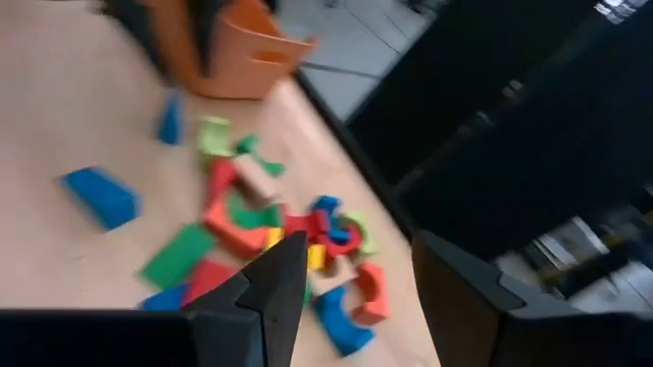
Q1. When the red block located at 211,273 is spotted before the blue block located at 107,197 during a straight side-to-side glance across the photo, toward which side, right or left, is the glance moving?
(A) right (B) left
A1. (B)

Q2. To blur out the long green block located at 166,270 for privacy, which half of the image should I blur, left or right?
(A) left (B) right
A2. (A)

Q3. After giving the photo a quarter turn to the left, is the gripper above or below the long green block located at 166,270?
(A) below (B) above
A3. (B)

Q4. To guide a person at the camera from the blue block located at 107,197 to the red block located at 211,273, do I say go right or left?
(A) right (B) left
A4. (A)

